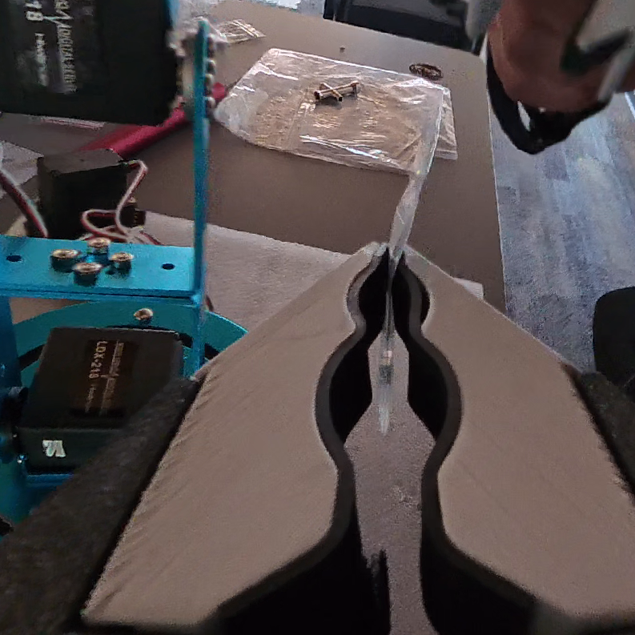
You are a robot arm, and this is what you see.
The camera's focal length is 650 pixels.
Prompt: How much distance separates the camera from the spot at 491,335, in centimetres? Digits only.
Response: 10

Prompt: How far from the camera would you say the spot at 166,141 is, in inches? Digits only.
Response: 19

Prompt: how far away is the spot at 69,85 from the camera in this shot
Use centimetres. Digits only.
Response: 15

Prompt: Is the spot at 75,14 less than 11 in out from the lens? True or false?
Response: True.

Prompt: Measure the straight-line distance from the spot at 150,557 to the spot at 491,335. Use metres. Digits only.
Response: 0.06

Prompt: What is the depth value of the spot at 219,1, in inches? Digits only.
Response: 27

